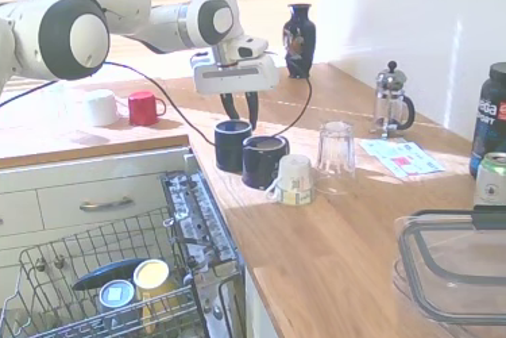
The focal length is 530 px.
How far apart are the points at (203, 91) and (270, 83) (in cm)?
17.6
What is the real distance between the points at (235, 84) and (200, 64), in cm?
9.4
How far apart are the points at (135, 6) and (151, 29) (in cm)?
23.2
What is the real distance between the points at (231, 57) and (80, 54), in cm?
49.0
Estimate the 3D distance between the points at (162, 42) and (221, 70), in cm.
16.6
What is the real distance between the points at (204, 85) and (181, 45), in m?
0.17
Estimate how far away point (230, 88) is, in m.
1.17
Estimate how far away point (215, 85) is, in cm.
119.2
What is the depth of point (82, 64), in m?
0.68
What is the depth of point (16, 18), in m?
0.69
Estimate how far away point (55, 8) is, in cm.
66.8
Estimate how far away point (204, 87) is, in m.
1.21
